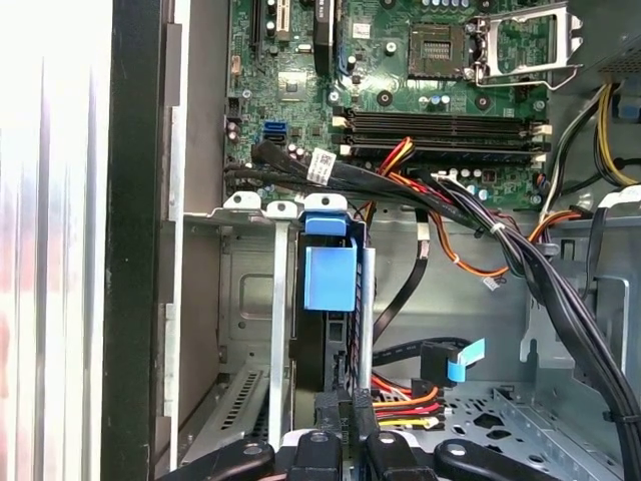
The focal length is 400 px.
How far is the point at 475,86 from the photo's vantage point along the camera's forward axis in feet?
0.989

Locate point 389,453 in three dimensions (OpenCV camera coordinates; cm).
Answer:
(1.8, 5.3, 10.0)

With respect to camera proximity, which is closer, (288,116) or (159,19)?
(159,19)

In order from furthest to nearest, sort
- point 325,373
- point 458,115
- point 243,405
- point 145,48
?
point 458,115 → point 243,405 → point 325,373 → point 145,48

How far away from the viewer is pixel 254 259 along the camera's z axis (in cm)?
31.8

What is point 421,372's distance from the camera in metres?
0.193

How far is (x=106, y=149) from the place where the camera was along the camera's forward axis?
5.80 inches

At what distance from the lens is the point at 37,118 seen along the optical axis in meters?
0.319

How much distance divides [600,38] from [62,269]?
42.8 cm

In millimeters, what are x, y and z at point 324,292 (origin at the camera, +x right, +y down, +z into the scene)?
(2, 19, 164)

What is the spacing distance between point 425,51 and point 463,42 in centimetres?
3.0

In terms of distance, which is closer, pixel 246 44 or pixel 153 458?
pixel 153 458

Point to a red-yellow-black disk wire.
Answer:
[415,409]

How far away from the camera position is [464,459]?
0.098 m

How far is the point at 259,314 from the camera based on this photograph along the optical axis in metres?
0.319

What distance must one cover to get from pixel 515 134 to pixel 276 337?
0.241 m

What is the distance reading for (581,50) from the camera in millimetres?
273

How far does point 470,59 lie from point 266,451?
30.7 centimetres
